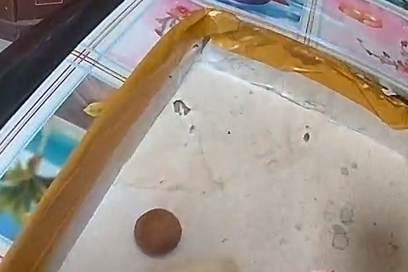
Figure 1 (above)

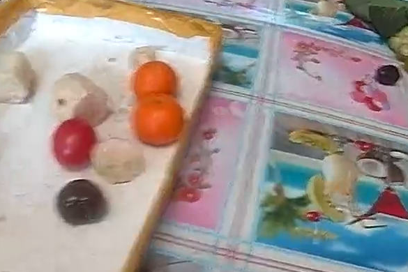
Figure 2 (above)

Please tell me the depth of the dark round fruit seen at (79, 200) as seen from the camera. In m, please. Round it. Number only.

0.23

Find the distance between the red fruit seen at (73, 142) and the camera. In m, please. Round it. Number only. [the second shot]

0.26

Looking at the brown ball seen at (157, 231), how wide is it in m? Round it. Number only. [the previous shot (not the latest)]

0.02

